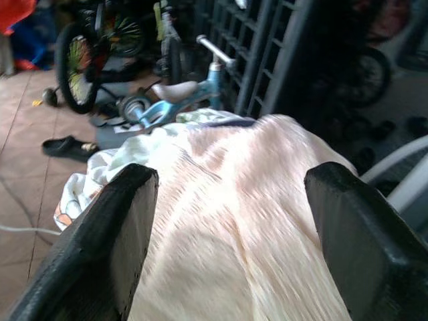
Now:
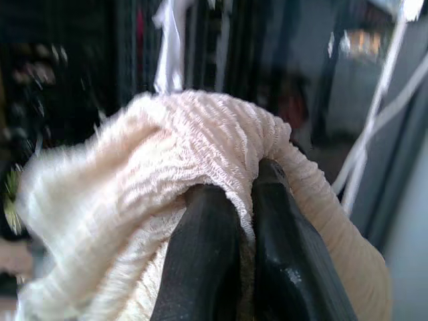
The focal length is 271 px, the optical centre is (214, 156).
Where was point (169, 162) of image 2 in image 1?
moved
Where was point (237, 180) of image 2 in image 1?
moved
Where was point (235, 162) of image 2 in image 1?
moved
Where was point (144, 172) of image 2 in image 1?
moved
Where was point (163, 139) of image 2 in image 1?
moved
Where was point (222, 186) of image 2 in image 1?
moved
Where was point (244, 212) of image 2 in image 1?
moved
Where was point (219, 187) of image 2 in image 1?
moved
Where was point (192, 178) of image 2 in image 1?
moved
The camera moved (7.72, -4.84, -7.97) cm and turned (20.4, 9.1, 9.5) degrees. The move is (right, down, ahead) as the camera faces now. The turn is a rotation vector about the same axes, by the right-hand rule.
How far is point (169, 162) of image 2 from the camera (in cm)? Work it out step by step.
In image 1: it moved, so can't triangulate
Depth by eye ≈ 8.1 cm
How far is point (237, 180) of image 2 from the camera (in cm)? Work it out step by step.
In image 1: it moved, so can't triangulate
Depth by eye ≈ 6.9 cm
